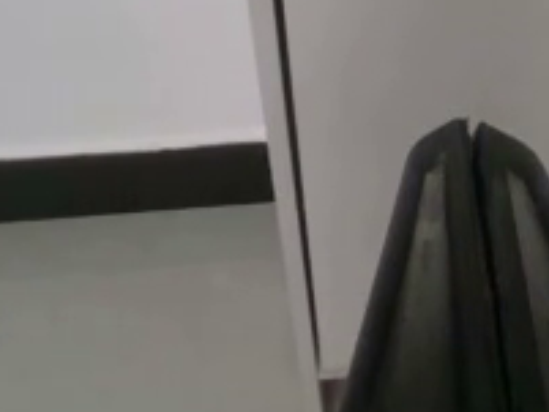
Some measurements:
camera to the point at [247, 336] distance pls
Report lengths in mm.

772 mm

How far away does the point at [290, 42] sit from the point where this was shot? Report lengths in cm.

37.3 cm

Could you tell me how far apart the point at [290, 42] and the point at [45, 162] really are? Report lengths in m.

0.485 m

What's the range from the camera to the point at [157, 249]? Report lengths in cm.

83.1 cm

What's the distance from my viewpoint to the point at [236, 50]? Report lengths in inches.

28.9 in

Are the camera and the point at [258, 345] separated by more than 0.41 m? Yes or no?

Yes

